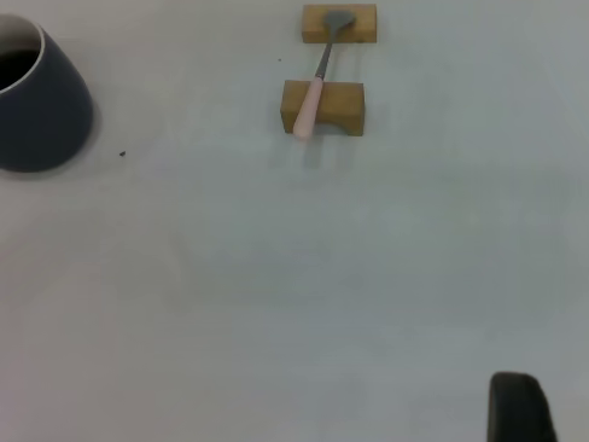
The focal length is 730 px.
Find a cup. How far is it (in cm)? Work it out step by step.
Location: (44, 109)
Endpoints: (47, 32), (47, 169)
Span in pixels = 169 - 32 = 137 px
Actual span ~ 10.0 cm
Depth = focal length * actual span / span in pixels = 730 * 10.0 / 137 = 53.3 cm
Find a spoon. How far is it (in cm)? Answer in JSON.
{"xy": [314, 88], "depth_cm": 54.8}
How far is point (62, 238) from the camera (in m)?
0.52
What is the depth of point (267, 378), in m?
0.47
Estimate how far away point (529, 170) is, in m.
0.55
